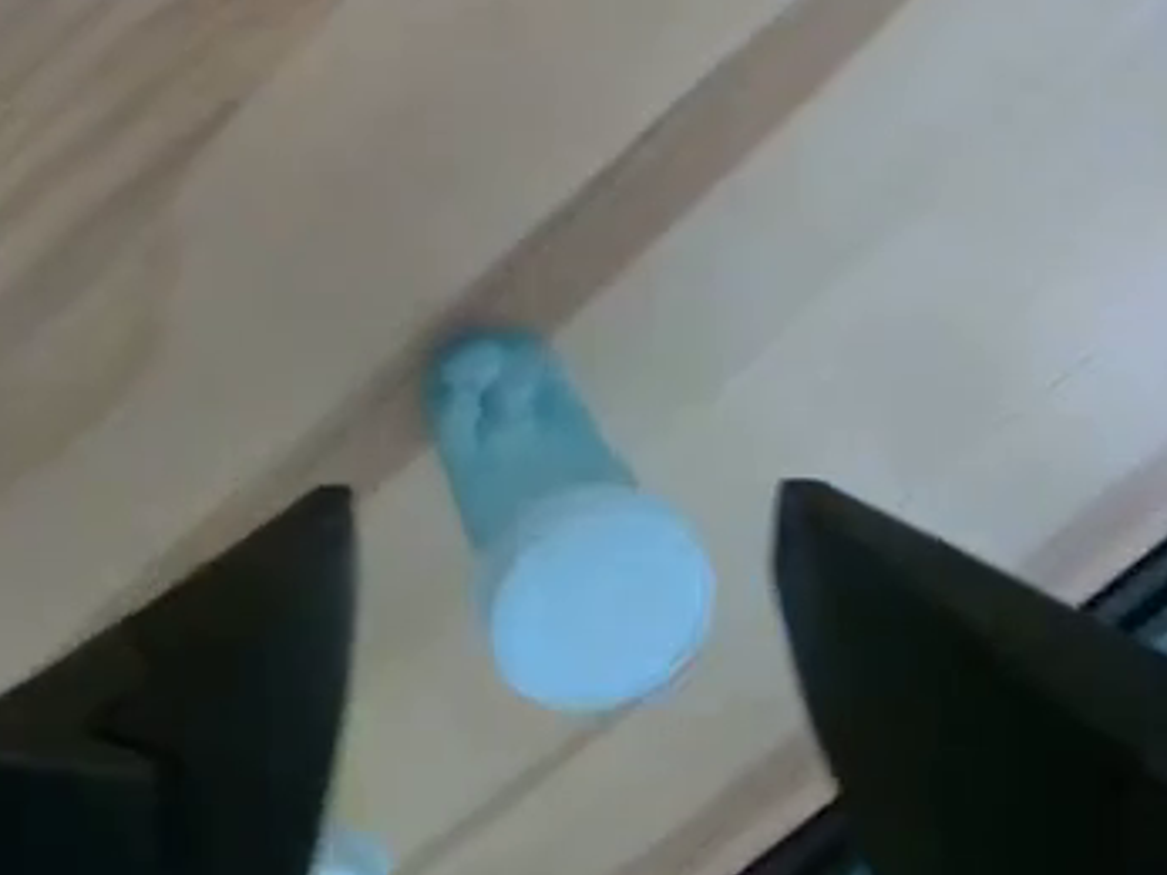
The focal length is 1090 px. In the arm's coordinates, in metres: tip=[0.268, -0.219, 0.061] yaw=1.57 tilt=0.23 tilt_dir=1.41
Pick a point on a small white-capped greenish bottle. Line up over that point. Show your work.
Small white-capped greenish bottle: at (539, 519)
Spot straight below the gripper: (426, 300)
Error right in the image ≈ 0.000 m
Error up in the image ≈ -0.005 m
Image right, in the arm's axes = (cos(yaw), sin(yaw)) = (cos(1.57), sin(1.57)) = (0.001, 1.000)
Image up, in the arm's axes = (-sin(yaw), cos(yaw)) = (-1.000, 0.001)
Move = error right · image right + error up · image up = 0.000 · (0.001, 1.000) + (-0.005) · (-1.000, 0.001) = (0.005, 0.000) m
New position = tip + move = (0.268, -0.219) + (0.005, 0.000) = (0.273, -0.219) m
Length of the move = √(0.005² + 0.000²) = 0.005 m
Lined up before the move (within 0.02 m)? 0.005 < 0.02, so yes
